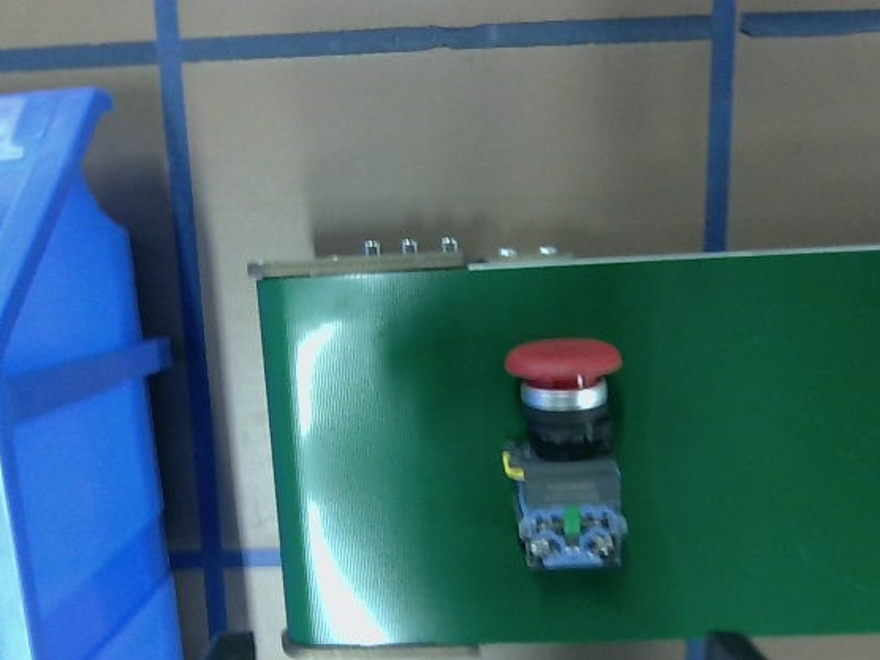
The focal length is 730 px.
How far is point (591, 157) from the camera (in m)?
0.324
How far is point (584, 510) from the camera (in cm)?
26.5
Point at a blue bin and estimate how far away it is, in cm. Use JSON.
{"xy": [51, 363], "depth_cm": 25.3}
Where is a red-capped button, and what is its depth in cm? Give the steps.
Position in the image: (564, 363)
Edge pixels: (505, 364), (621, 364)
Span in pixels = 621 − 505 = 116 px
Actual span ≈ 4.2 cm
Distance = focal length × actual span / span in pixels = 730 × 4.2 / 116 = 26.4 cm
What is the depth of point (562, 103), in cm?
32.0
